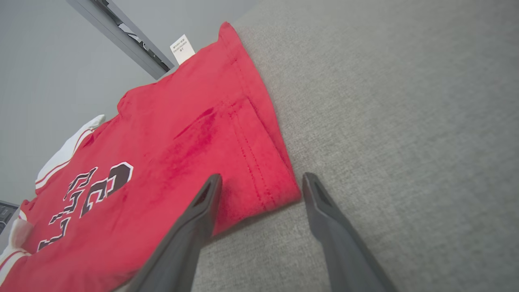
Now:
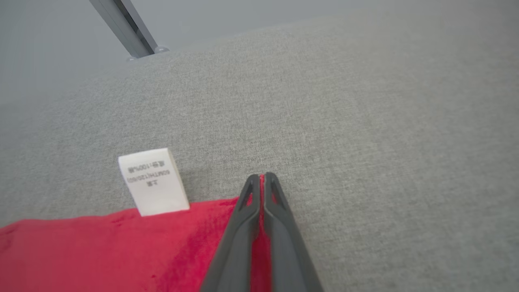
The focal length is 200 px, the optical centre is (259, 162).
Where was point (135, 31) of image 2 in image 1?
[162, 69]
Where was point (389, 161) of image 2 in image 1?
[327, 22]
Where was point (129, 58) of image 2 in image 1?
hidden
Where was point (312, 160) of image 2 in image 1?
[280, 46]
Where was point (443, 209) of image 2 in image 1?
[364, 24]
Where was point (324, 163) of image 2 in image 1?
[287, 43]
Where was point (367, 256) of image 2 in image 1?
[318, 66]
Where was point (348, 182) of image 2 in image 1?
[302, 43]
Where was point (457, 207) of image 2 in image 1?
[373, 19]
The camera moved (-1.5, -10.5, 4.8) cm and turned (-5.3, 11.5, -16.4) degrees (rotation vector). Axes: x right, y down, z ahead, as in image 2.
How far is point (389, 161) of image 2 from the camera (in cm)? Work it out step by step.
In image 1: (327, 22)
Lens distortion: small
With the camera's turn undone = (327, 22) rotated by (5.3, -11.5, 16.4) degrees = (326, 23)
Shift in y = 23 − 161 = -138 px
Pixels from centre = 23 − 162 = -139 px
Depth = (focal length × move down − pixels from centre × move ahead) ÷ shift = (200 × (-10.5) − (-139) × 4.8) ÷ (-138) = (-2100 − (-667.2)) ÷ (-138) = -1432.8 ÷ (-138) = 10.4 cm
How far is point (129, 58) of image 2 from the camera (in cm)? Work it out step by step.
In image 1: hidden, so can't triangulate
Estimated depth ≈ 47.2 cm
